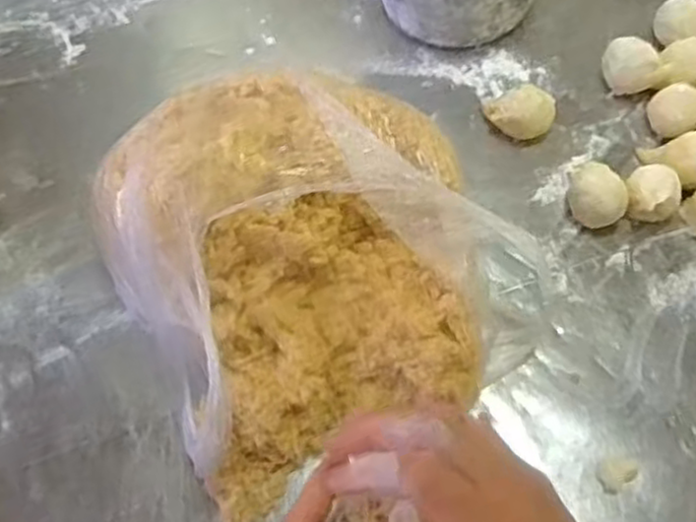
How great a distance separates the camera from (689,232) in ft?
1.786

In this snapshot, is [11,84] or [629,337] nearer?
[629,337]

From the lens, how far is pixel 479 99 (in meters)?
0.604

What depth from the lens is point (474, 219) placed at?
1.525 ft

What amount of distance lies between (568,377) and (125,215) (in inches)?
12.07

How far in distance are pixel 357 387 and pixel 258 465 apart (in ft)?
0.261

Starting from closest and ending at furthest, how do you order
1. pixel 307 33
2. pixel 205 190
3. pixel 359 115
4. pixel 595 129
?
pixel 205 190 < pixel 359 115 < pixel 595 129 < pixel 307 33

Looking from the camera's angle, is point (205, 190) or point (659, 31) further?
point (659, 31)

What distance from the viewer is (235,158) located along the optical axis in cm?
45.4

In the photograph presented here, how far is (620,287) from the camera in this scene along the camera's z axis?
530 mm

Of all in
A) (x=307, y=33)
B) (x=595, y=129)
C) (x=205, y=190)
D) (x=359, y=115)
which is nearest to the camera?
(x=205, y=190)

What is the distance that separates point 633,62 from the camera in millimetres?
580

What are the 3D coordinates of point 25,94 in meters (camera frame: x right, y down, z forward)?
(-0.266, -0.138, 0.628)

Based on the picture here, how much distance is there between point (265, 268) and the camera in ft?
1.558

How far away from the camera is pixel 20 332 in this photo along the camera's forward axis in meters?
0.531

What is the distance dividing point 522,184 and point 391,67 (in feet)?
0.503

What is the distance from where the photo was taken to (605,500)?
46.1 cm

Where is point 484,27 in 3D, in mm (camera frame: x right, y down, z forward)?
(111, -189, 604)

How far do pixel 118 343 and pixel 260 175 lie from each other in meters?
0.165

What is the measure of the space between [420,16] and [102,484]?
42.4 centimetres

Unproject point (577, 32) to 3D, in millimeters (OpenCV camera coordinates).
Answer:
(196, -195, 635)

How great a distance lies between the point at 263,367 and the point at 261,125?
0.155 meters

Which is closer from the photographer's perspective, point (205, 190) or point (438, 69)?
point (205, 190)
